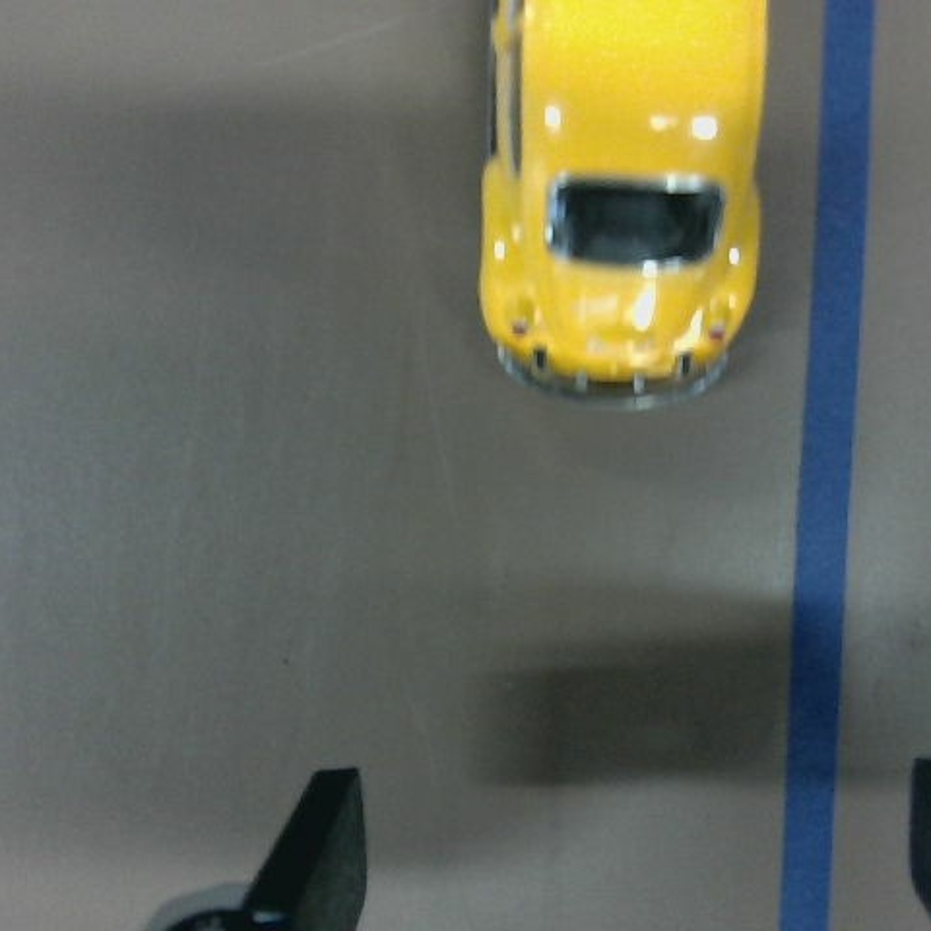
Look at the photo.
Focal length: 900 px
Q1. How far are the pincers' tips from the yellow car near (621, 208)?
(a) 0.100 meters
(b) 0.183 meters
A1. a

